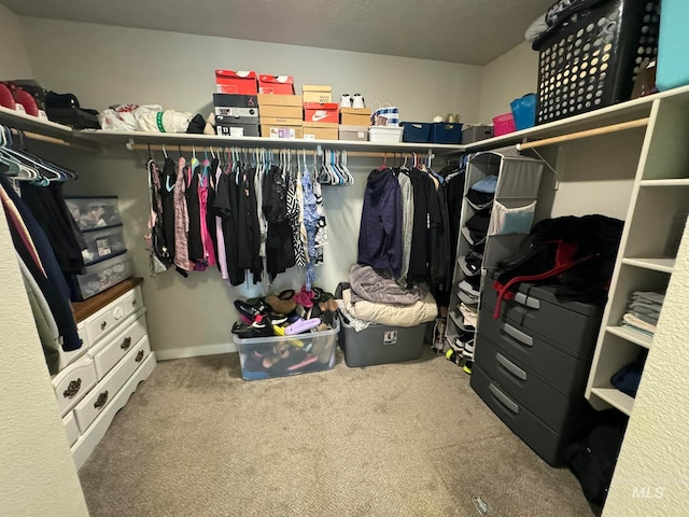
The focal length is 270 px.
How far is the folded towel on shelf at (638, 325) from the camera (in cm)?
113.1
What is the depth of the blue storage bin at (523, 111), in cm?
160.6
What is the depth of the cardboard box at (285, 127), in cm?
181.4
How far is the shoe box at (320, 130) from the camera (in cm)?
187.6
